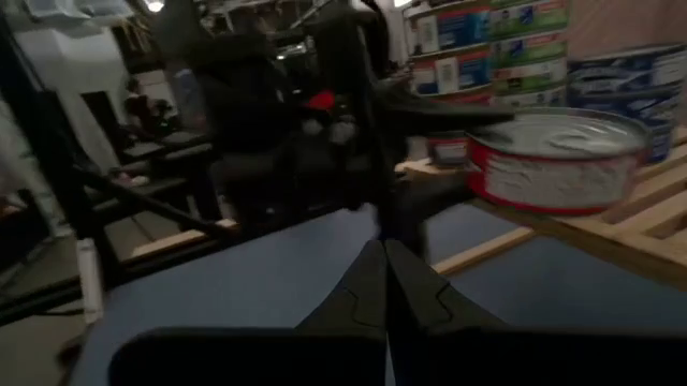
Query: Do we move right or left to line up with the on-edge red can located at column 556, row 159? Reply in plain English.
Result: Right, as far as I can tell.
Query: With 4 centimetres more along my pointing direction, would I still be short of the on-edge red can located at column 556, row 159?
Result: Yes.
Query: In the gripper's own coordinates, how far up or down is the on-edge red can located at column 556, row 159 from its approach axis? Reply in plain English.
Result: Around 1.1 centimetres up, I think.
